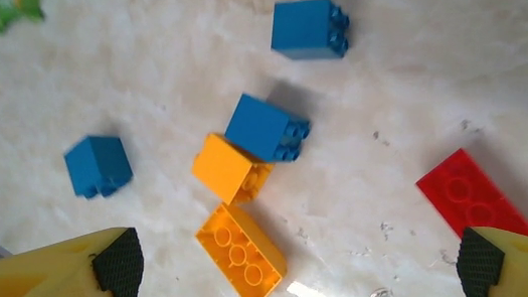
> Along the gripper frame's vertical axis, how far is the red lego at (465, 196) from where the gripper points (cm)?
It's 6.2 centimetres down in the gripper's frame.
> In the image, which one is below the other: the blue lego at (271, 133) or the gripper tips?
The gripper tips appear below the blue lego at (271, 133) in the image.
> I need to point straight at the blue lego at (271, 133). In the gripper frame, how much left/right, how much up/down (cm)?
Shift 1.7 centimetres left and 5.4 centimetres down.
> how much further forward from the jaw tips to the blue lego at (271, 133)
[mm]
142 millimetres.
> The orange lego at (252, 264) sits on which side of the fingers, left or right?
Left!
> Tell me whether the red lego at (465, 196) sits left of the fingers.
No.
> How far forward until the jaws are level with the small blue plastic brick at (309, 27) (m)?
0.170 metres.
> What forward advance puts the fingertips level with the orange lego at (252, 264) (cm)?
Looks like 11.0 centimetres.
